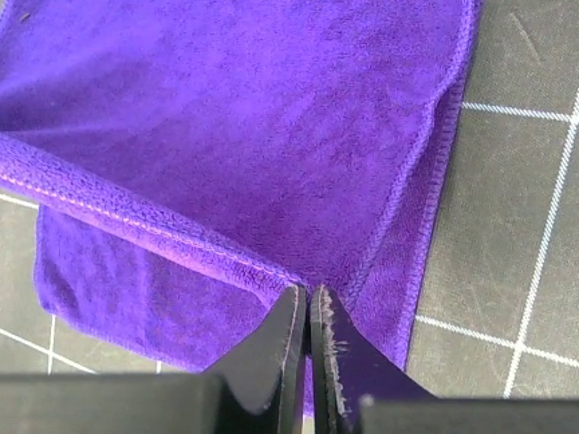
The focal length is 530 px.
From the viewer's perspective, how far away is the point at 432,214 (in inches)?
10.16

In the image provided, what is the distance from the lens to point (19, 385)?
3.4 cm

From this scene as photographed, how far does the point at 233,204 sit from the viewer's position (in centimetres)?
31.3

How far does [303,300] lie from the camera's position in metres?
0.132

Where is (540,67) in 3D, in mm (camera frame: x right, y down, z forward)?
(114, -68, 234)

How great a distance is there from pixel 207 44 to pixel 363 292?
170 mm

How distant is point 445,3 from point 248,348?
21.0cm

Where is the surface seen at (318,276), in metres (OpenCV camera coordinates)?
(0.016, 0.033, 0.289)

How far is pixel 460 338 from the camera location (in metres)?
0.256

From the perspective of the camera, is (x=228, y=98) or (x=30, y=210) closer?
(x=228, y=98)

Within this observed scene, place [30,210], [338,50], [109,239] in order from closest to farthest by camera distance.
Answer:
[338,50]
[109,239]
[30,210]

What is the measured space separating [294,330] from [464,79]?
0.184m

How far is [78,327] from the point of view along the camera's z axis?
0.382 metres

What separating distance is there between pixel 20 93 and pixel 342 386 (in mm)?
368

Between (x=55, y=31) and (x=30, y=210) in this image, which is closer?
(x=55, y=31)

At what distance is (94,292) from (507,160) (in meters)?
0.286

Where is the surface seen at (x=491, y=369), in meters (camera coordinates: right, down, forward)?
(0.099, 0.075, 0.249)

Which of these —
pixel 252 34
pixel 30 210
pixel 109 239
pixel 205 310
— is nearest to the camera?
pixel 252 34

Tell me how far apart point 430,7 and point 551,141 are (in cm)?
8.4

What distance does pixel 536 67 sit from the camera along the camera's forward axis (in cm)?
23.5

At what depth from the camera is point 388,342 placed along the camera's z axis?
10.58 inches

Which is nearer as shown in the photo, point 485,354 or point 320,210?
point 485,354

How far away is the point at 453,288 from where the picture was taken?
0.841 feet
